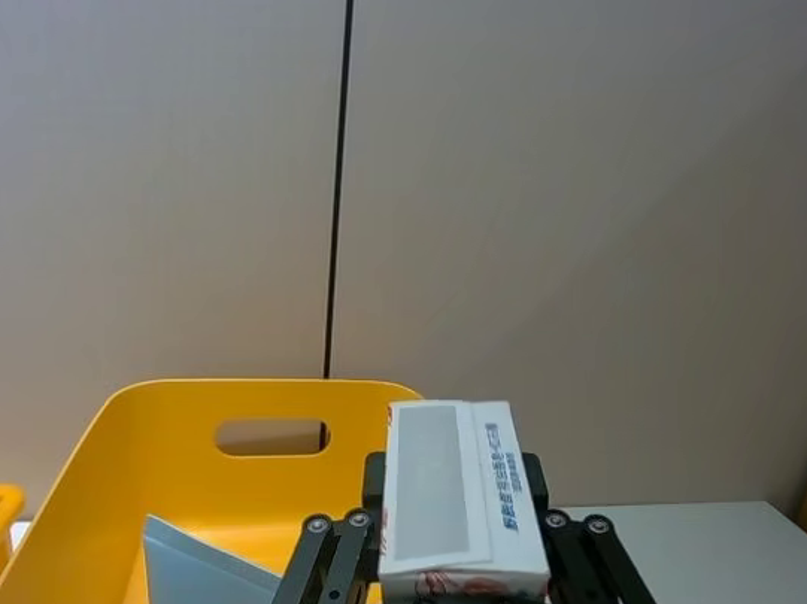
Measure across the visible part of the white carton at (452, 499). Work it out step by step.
True size ≈ 3.6 cm
Edge pixels: (384, 499), (530, 499)
Size in the image = 530 - 384 = 146 px
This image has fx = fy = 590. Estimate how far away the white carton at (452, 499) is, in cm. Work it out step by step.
Depth = focal length × true size / size in the image = 590 × 3.6 / 146 = 14.5 cm
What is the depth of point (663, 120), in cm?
38.8
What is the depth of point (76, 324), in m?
0.373
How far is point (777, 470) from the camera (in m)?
0.527
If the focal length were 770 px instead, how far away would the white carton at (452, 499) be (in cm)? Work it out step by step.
Depth = focal length × true size / size in the image = 770 × 3.6 / 146 = 19.0 cm
